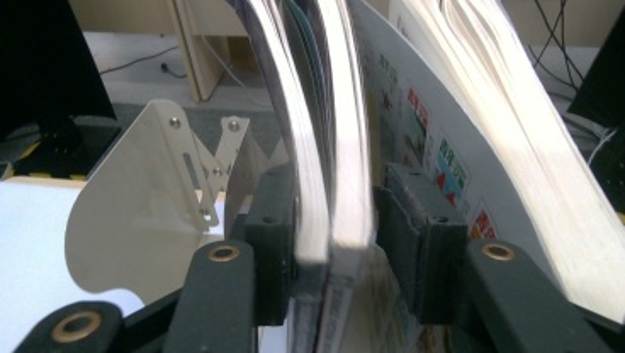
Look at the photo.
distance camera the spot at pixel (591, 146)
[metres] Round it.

1.46 metres.

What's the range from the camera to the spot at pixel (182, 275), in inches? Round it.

14 inches.

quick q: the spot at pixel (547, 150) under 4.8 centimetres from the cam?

No.

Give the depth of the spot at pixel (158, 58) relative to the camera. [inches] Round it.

79 inches.

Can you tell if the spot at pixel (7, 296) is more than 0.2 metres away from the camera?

Yes.

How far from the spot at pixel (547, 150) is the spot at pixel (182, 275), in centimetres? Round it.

34 centimetres.

